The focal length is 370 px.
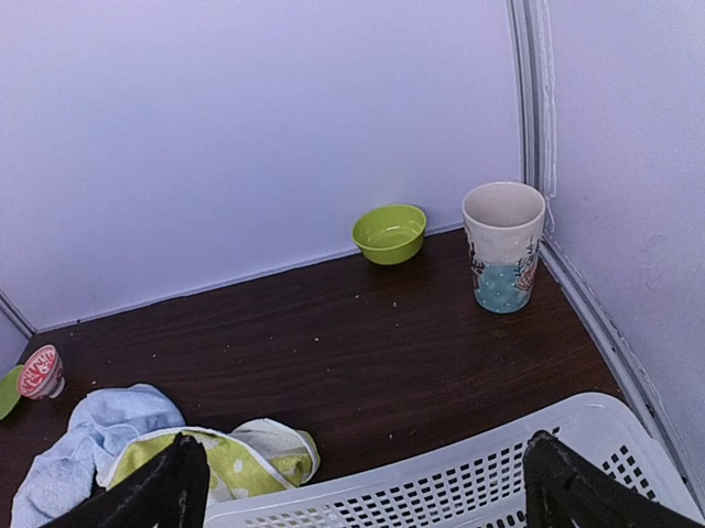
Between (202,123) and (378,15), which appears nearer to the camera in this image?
(378,15)

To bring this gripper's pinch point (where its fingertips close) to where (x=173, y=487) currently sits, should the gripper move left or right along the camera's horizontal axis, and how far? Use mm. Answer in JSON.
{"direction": "left", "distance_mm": 49}

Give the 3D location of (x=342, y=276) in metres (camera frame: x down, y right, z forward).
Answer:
(0.022, -0.024, 0.564)

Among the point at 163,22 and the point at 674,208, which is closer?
the point at 674,208

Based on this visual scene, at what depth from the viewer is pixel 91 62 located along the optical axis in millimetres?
396

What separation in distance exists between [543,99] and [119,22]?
615mm

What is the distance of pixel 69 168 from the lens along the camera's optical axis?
1.605 feet

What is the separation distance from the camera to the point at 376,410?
378 millimetres

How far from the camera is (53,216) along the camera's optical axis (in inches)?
21.08

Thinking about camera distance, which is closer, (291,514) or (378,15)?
(291,514)

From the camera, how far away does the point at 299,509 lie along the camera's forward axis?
0.222 m

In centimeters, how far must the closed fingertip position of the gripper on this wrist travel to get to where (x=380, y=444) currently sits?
28.6

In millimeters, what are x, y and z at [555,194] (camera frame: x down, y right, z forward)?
(-108, 316, 534)

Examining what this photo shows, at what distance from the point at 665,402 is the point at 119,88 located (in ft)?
2.603

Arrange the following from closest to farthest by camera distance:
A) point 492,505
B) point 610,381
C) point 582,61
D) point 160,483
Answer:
1. point 160,483
2. point 492,505
3. point 610,381
4. point 582,61

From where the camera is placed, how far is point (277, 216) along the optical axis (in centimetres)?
58.1

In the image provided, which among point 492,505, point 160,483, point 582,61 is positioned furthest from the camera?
point 582,61

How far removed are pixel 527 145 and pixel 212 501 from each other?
0.616 meters

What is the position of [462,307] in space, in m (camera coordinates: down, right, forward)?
(0.058, 0.132, 0.459)

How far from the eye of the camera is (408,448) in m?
0.337

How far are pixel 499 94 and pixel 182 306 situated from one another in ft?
2.046

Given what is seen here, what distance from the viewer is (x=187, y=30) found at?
39.8cm

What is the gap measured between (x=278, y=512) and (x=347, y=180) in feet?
1.482

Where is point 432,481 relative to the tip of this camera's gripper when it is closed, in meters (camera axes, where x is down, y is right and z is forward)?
(0.097, 0.050, 0.132)

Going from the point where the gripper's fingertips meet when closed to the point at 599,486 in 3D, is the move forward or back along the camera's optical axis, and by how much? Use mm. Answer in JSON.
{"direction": "back", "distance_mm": 34}

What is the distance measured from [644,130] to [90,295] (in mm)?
954

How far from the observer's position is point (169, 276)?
63.7 centimetres
